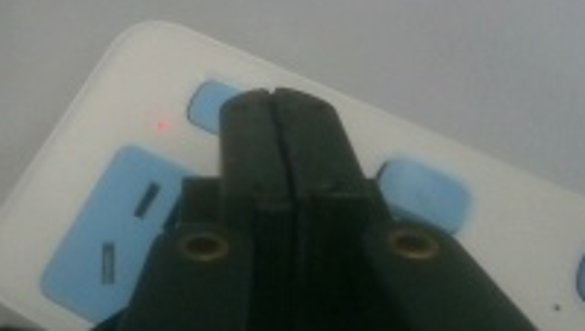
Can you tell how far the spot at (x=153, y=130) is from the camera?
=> 13.0 centimetres
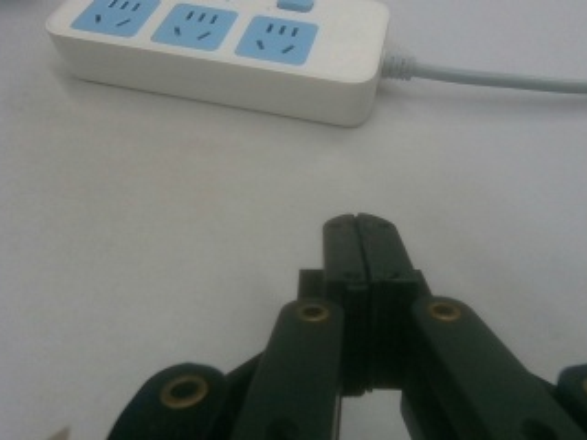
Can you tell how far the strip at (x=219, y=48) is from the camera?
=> 19.0 centimetres
